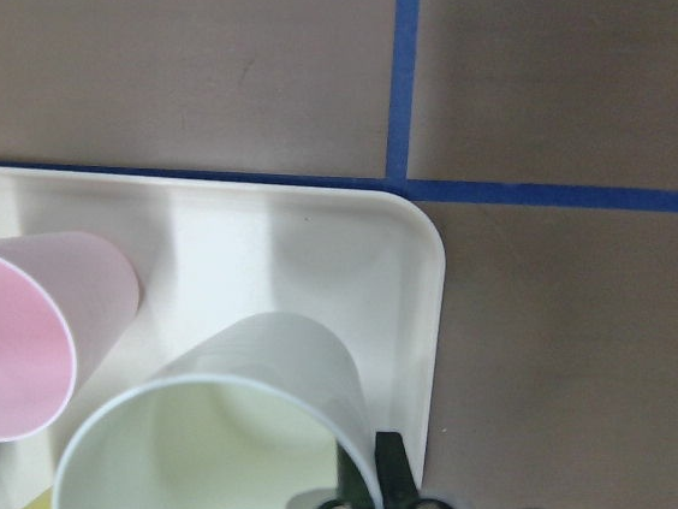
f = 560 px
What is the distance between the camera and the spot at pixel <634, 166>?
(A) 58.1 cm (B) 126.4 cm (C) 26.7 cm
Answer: C
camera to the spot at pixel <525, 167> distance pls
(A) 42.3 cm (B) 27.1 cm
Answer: B
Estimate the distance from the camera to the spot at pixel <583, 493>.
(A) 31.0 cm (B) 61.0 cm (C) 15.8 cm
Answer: A
